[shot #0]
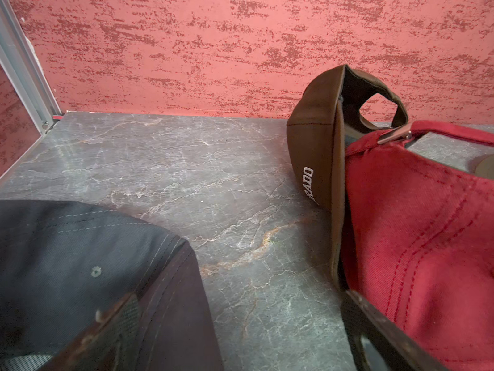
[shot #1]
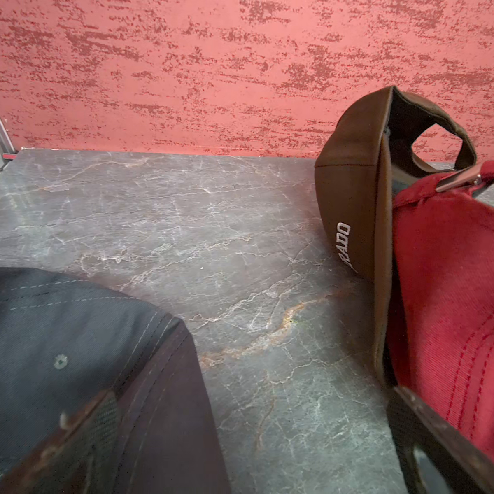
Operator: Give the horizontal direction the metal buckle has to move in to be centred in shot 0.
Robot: left
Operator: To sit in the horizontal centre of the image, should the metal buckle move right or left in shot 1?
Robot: left
